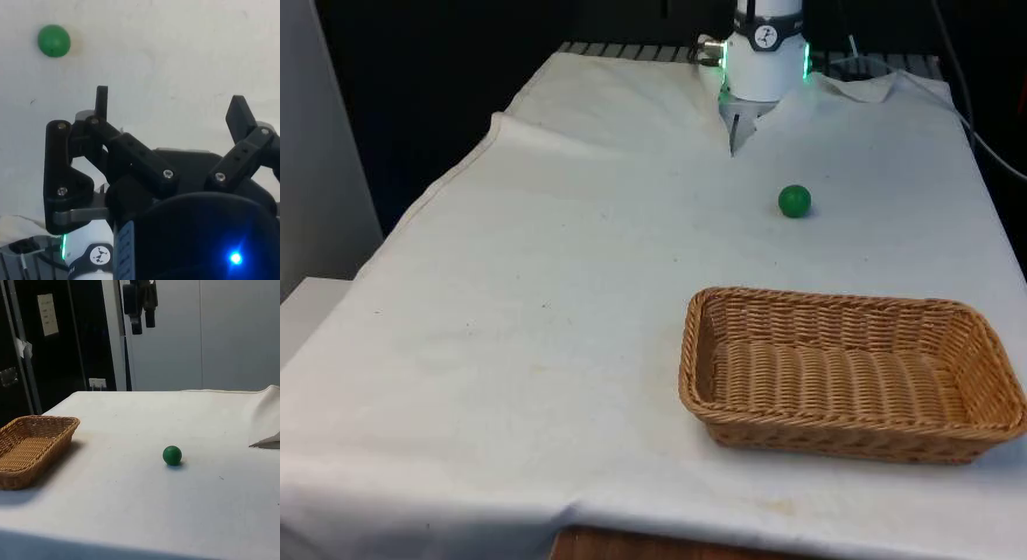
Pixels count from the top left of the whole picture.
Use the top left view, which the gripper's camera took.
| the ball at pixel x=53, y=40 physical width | 4 cm |
